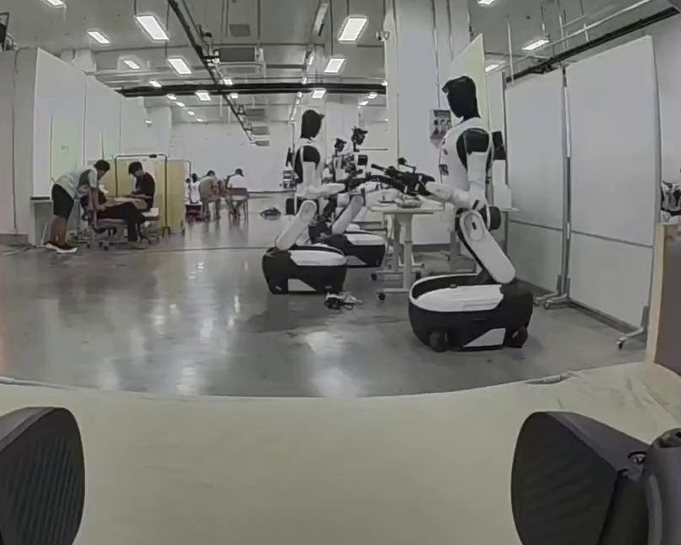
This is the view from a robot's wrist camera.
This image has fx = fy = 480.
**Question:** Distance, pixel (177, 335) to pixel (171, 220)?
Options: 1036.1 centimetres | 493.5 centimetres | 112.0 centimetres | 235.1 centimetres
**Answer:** 493.5 centimetres

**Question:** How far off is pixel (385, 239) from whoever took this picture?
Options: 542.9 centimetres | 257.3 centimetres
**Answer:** 542.9 centimetres

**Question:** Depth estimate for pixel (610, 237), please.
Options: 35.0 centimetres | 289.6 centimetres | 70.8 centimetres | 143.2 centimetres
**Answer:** 289.6 centimetres

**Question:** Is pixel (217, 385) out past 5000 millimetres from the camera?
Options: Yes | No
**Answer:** No

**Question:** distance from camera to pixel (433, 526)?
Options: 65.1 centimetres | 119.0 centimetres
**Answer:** 65.1 centimetres

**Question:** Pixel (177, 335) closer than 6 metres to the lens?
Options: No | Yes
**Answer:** Yes

